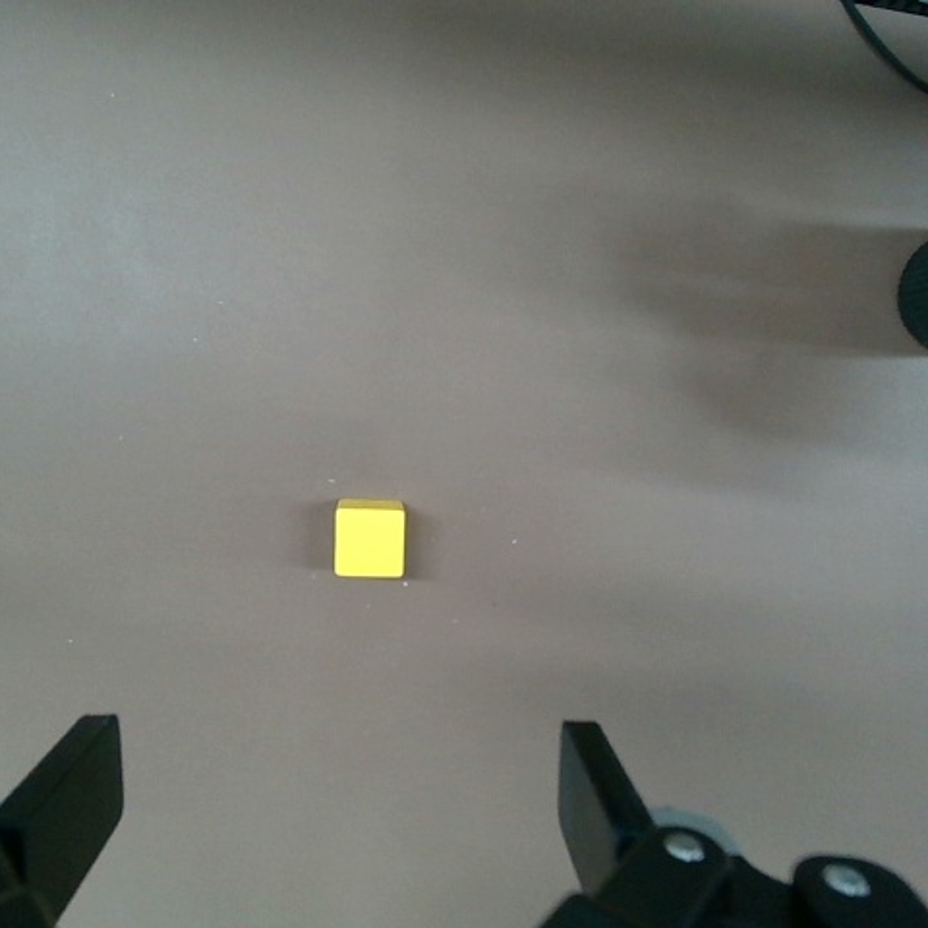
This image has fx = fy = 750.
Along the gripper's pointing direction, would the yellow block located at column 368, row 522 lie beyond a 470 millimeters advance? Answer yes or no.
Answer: No.
